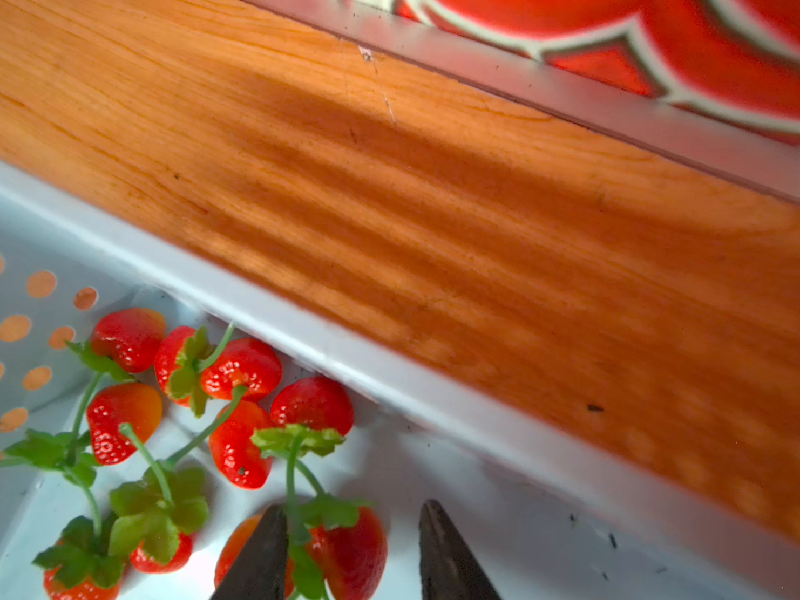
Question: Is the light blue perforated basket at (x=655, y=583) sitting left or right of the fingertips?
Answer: right

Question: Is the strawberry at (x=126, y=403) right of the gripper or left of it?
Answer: left

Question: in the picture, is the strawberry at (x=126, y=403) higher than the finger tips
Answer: yes

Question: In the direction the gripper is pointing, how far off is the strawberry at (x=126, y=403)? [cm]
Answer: 3.6 centimeters

